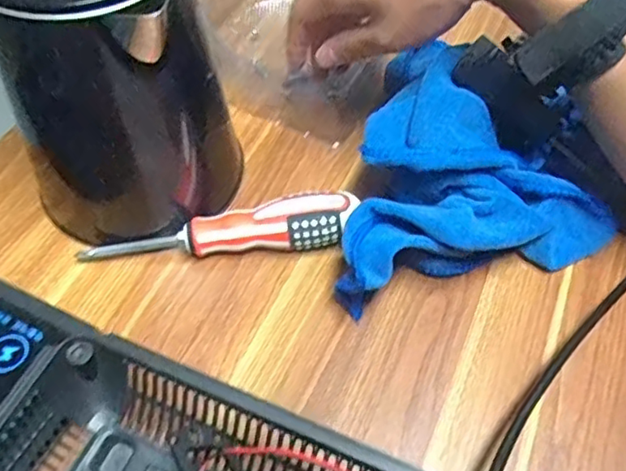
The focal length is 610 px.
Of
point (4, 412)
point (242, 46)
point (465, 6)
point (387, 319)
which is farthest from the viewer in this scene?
point (242, 46)

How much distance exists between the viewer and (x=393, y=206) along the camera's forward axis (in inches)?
14.24

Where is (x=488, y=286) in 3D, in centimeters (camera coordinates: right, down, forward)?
(11.4, 3.3, 39.7)

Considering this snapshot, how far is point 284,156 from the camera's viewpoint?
469 millimetres

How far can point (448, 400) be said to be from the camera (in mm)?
356

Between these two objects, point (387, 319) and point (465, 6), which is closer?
point (465, 6)

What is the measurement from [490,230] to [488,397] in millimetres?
99

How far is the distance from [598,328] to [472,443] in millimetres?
112

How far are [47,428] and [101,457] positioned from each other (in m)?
0.033

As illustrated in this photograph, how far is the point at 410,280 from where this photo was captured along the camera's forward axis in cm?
40.1

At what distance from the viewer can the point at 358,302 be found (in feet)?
1.264

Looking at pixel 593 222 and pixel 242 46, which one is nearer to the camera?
pixel 593 222

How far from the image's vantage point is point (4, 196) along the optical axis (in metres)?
0.441

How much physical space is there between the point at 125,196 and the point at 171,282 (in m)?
0.065

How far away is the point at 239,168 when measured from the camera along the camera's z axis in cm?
45.0

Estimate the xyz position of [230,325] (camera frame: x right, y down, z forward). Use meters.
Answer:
(-0.051, 0.056, 0.382)

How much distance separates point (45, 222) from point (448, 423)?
0.300m

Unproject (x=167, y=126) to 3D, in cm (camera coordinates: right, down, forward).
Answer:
(-9.2, -6.9, 38.7)

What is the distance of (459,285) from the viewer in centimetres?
39.7

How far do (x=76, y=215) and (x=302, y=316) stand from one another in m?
0.166

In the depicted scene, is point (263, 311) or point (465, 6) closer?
point (465, 6)

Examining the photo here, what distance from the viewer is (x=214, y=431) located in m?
0.307

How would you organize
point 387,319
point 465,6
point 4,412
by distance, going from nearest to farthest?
1. point 4,412
2. point 465,6
3. point 387,319
